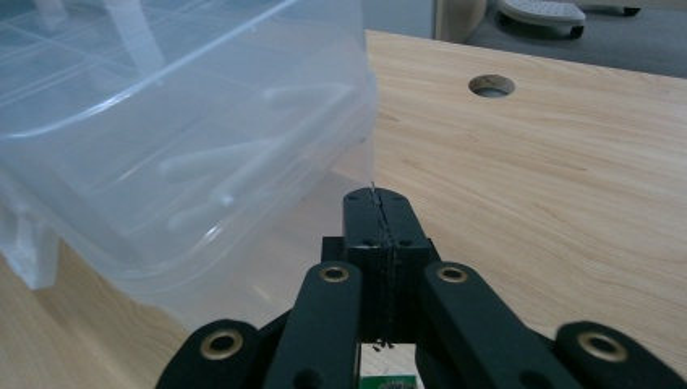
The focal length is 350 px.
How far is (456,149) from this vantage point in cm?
33.4

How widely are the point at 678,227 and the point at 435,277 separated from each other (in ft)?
0.92

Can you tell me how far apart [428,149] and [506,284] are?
0.15m

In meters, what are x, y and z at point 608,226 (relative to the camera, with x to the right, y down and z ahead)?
(0.194, 0.023, 0.256)

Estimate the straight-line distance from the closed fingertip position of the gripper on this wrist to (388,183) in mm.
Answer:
205

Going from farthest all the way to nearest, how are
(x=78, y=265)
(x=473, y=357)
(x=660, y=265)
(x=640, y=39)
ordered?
(x=640, y=39) → (x=78, y=265) → (x=660, y=265) → (x=473, y=357)

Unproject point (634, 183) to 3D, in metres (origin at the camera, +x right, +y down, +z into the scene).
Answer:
(0.233, -0.008, 0.279)

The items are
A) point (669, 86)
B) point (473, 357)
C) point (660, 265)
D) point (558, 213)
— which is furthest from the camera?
point (669, 86)

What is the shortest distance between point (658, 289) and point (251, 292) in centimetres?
26.8

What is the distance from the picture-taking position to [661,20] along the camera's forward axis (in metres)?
1.56

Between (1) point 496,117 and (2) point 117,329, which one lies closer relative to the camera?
(2) point 117,329

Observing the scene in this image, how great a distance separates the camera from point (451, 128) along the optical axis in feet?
1.17

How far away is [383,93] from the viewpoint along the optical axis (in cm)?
41.8

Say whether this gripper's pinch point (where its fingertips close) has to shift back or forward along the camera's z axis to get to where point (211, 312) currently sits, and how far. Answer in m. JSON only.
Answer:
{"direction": "forward", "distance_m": 0.137}

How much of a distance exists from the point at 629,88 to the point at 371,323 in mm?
427

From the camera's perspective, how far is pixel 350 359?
51 mm

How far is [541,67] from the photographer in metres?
0.41

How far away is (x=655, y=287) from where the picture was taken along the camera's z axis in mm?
222

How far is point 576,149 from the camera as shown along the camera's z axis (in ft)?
1.03

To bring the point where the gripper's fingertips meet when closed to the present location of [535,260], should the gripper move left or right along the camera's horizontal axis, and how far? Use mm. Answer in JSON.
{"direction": "right", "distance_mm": 126}

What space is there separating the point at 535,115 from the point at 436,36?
125.1 centimetres

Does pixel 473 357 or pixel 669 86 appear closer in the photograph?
pixel 473 357

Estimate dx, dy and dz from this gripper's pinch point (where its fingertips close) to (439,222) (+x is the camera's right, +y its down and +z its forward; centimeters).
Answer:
(6.8, 1.6, 16.5)

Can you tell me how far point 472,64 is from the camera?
437 mm

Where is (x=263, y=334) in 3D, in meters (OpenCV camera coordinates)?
(-0.014, 0.024, 0.061)

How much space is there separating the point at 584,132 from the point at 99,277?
44.3cm
